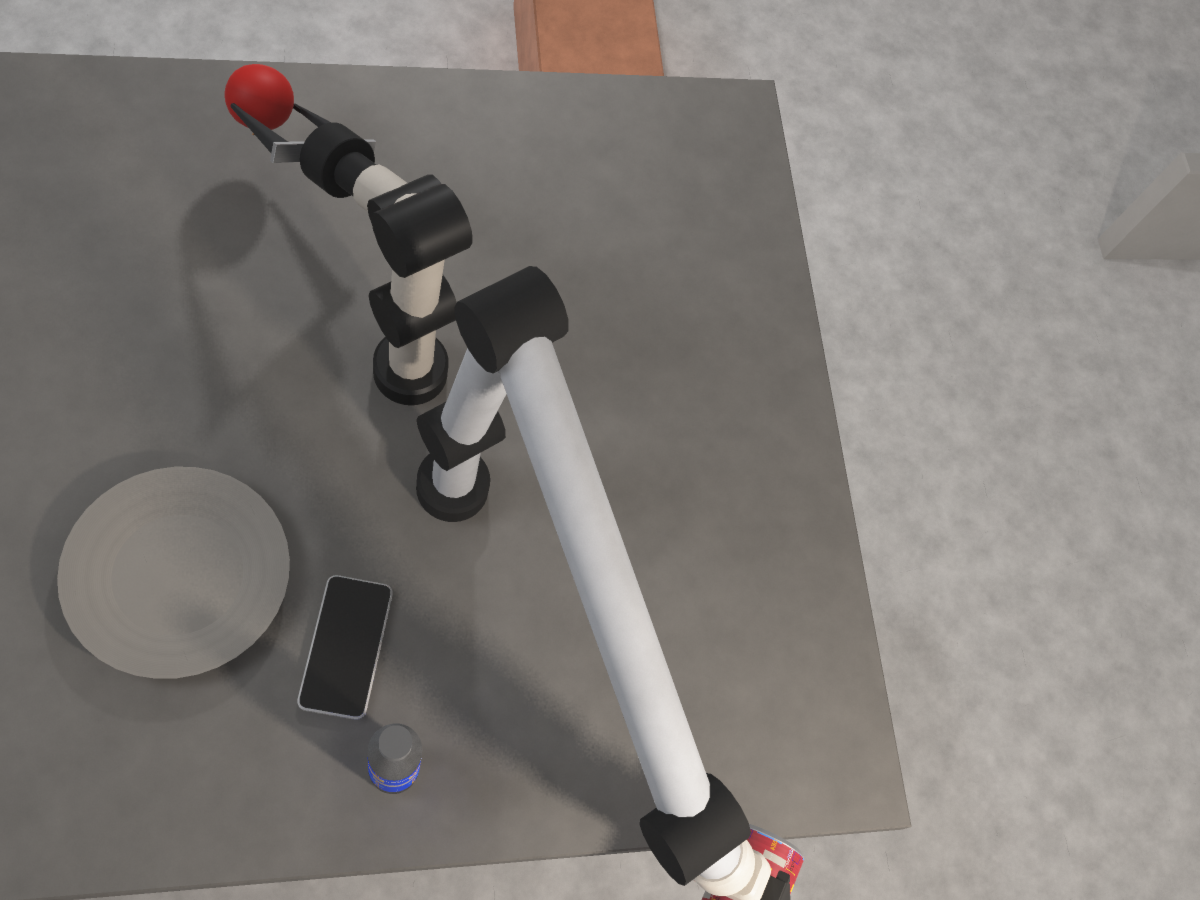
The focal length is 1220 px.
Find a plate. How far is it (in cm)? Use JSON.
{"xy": [173, 572], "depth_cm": 128.0}
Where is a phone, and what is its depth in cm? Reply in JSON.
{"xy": [345, 648], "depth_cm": 127.3}
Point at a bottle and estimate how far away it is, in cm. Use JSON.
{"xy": [394, 758], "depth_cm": 110.0}
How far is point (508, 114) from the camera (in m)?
1.590
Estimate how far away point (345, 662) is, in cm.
126.8
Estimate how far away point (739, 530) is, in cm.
140.9
